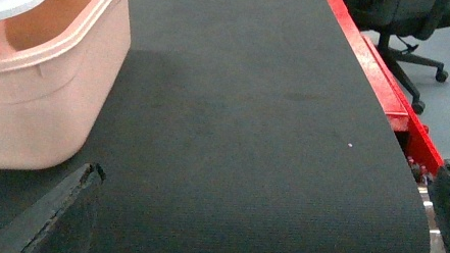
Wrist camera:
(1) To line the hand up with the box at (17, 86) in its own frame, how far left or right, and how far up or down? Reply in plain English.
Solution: The in-plane displacement from the gripper axis to the box at (17, 86) amounts to 0.179 m to the left and 0.095 m down.
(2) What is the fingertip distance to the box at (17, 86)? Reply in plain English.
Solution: The Euclidean distance from the gripper fingertips to the box at (17, 86) is 0.284 m.
